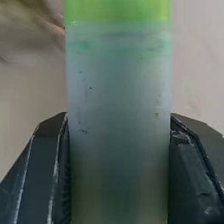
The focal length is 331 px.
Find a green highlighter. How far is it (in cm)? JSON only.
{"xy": [115, 18], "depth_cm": 7.1}
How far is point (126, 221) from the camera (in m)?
0.08
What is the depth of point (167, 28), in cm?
7.6
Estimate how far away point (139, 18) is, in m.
0.07
